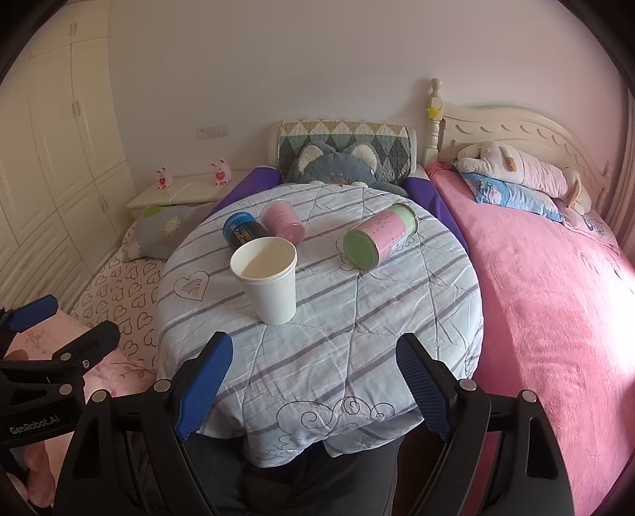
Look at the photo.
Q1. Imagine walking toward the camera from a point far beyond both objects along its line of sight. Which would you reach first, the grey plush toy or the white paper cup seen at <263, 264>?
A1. the grey plush toy

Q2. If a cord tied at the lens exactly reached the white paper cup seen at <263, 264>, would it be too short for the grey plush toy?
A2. yes

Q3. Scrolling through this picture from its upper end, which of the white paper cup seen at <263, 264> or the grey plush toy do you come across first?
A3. the grey plush toy

